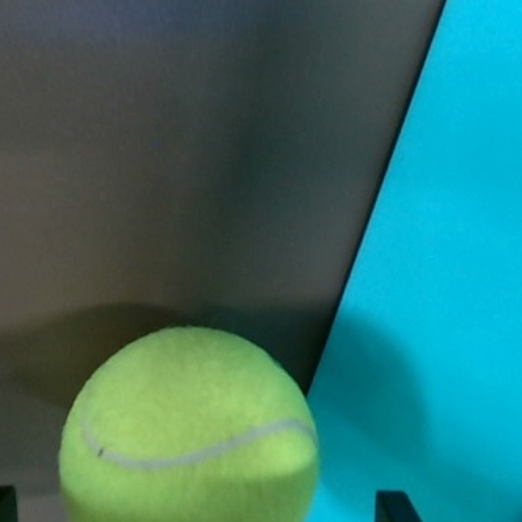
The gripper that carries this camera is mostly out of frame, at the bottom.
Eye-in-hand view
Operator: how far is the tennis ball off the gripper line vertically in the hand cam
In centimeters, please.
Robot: Up 2.4 centimetres
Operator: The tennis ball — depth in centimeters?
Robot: 14.2 centimetres
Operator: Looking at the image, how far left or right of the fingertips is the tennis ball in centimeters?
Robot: Left 0.1 centimetres
